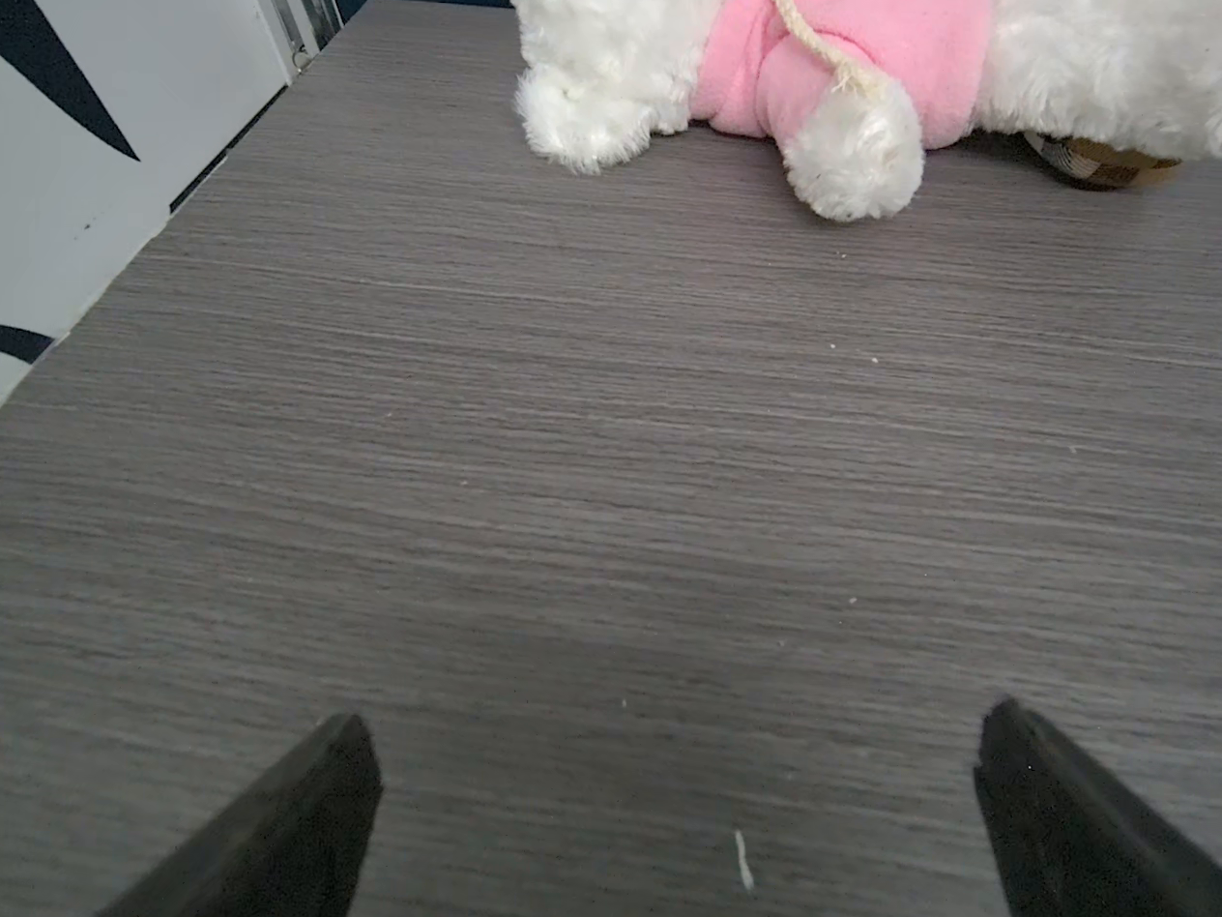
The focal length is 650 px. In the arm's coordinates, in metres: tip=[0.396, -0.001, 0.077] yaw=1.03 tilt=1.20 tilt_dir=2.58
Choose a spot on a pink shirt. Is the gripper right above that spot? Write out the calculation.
Pink shirt: pixel (860, 14)
Going straight down, the gripper lands at: (657, 838)
Offset right in the image ≈ 0.077 m
Offset up in the image ≈ 0.240 m
Image right, in the arm's axes = (cos(yaw), sin(yaw)) = (cos(1.03), sin(1.03)) = (0.515, 0.857)
Image up, in the arm's axes = (-sin(yaw), cos(yaw)) = (-0.857, 0.515)
Move = offset right × image right + offset up × image up = 0.077 × (0.515, 0.857) + 0.240 × (-0.857, 0.515) = (-0.166, 0.190) m
Target = tip + move = (0.396, -0.001) + (-0.166, 0.190) = (0.230, 0.189) m
Distance to move = √((-0.166)² + 0.190²) = 0.252 m
Lined up (within 0.02 m)? 0.252 ≥ 0.02, so no
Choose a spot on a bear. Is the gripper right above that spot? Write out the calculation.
Bear: pixel (1132, 27)
Going straight down, the gripper lands at: (657, 838)
Offset right in the image ≈ 0.164 m
Offset up in the image ≈ 0.210 m
Image right, in the arm's axes = (cos(yaw), sin(yaw)) = (cos(1.03), sin(1.03)) = (0.515, 0.857)
Image up, in the arm's axes = (-sin(yaw), cos(yaw)) = (-0.857, 0.515)
Move = offset right × image right + offset up × image up = 0.164 × (0.515, 0.857) + 0.210 × (-0.857, 0.515) = (-0.096, 0.249) m
Target = tip + move = (0.396, -0.001) + (-0.096, 0.249) = (0.300, 0.248) m
Distance to move = √((-0.096)² + 0.249²) = 0.267 m
Lined up (within 0.02 m)? 0.267 ≥ 0.02, so no
